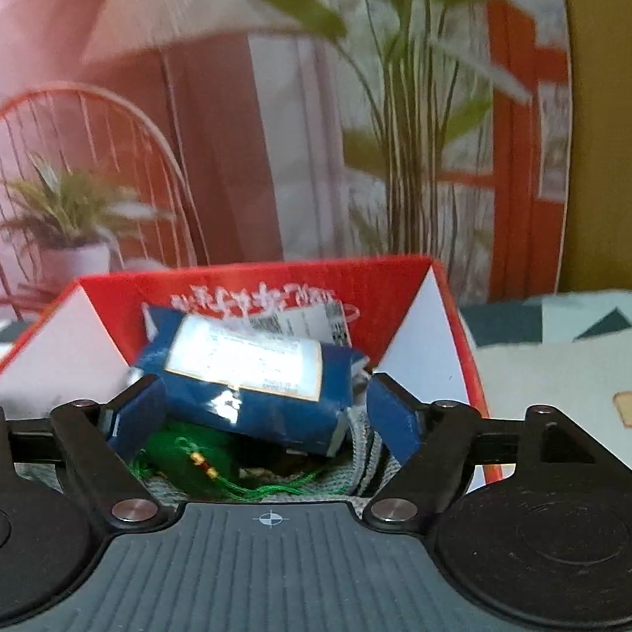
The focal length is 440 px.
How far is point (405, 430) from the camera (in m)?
0.097
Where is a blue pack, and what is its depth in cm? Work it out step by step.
Position in the image: (251, 367)
Edge pixels: (139, 355), (350, 405)
Size in pixels = √((350 − 139)² + (405 − 355)²) = 217 px
Physical size ≈ 13.3 cm
Distance from the camera = focal length × physical size / size in pixels = 440 × 13.3 / 217 = 27.0 cm
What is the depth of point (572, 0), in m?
0.357
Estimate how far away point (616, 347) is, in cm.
35.5
